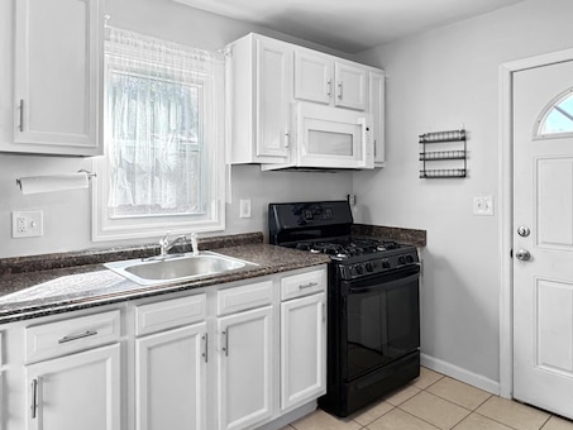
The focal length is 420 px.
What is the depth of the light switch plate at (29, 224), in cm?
199.4
